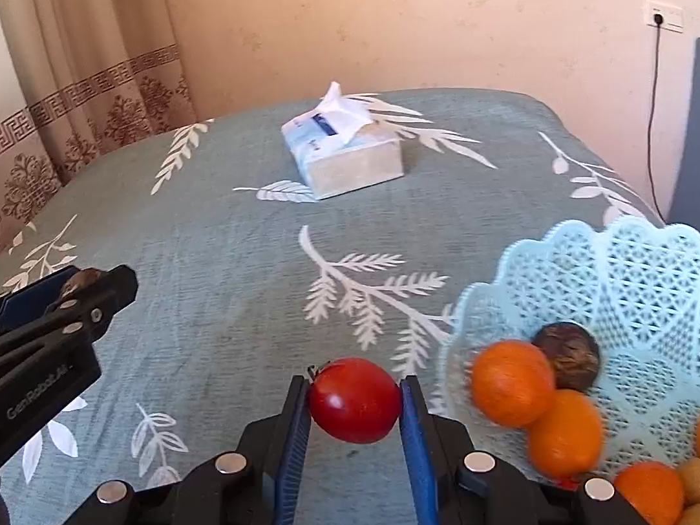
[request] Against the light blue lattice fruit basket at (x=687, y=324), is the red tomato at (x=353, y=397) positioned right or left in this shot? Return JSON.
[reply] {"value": "left"}
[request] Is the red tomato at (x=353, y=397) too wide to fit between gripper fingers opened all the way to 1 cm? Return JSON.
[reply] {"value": true}
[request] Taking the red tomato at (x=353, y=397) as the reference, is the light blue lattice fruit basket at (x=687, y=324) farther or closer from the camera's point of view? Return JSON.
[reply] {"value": "farther"}
